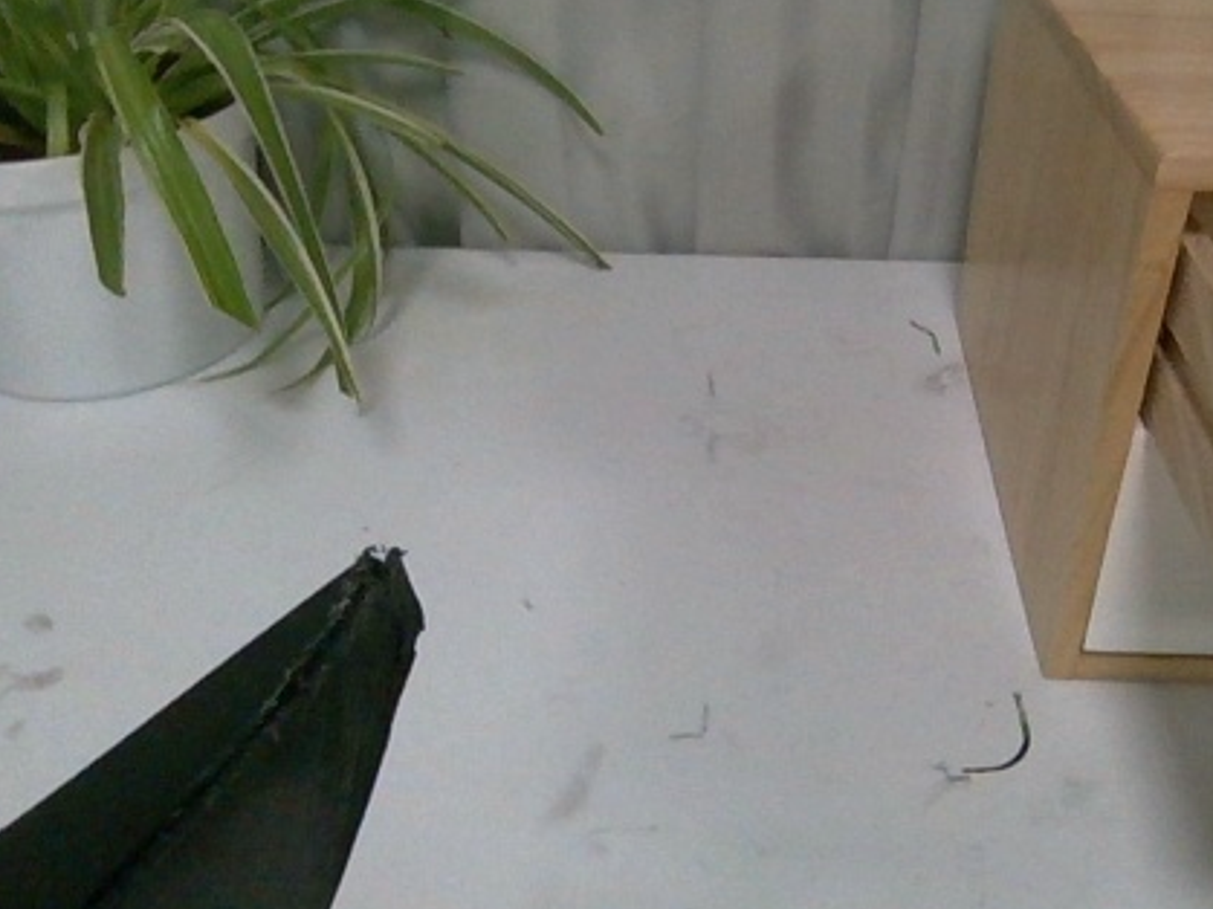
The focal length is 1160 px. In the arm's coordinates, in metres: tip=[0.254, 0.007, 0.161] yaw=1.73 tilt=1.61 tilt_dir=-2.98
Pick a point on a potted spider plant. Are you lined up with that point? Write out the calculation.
Potted spider plant: at (94, 163)
Going straight down, the gripper lands: below the image
Error right in the image ≈ -0.246 m
Error up in the image ≈ 0.312 m
Image right, in the arm's axes = (cos(yaw), sin(yaw)) = (cos(1.73), sin(1.73)) = (-0.159, 0.987)
Image up, in the arm's axes = (-sin(yaw), cos(yaw)) = (-0.987, -0.159)
Move = error right * image right + error up * image up = -0.246 * (-0.159, 0.987) + 0.312 * (-0.987, -0.159) = (-0.269, -0.292) m
New position = tip + move = (0.254, 0.007) + (-0.269, -0.292) = (-0.015, -0.285) m
Distance to move = sqrt((-0.269)^2 + (-0.292)^2) = 0.397 m
Lined up (within 0.02 m)? 0.397 >= 0.02, so no
